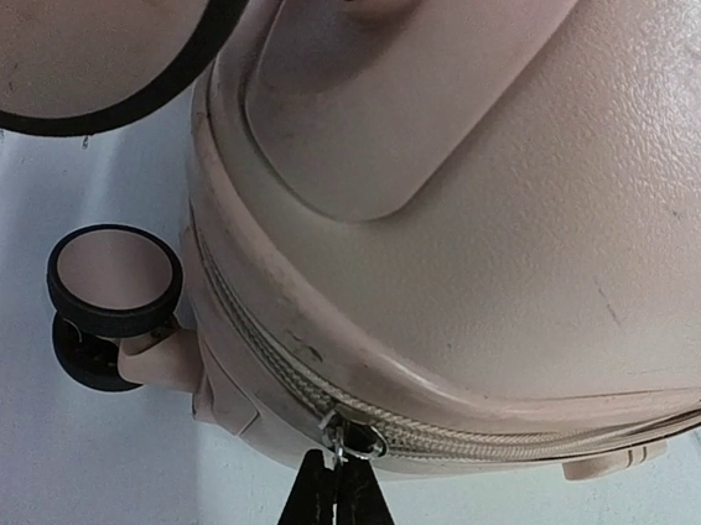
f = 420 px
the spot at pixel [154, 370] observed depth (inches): 5.7
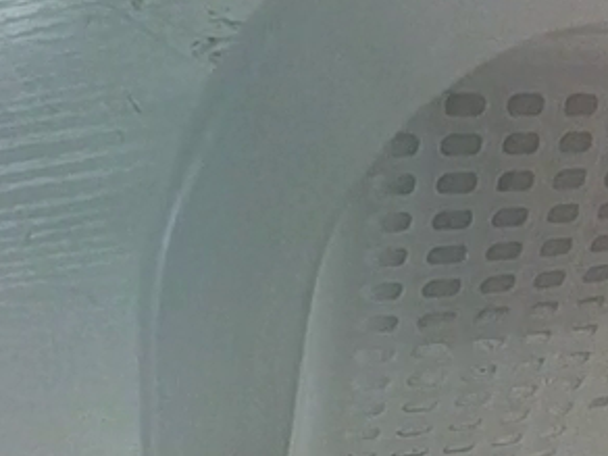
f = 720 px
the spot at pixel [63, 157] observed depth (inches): 6.3
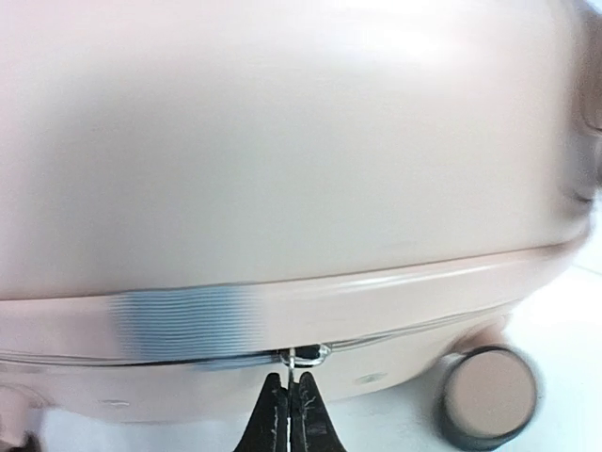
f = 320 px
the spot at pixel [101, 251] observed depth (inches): 2.9
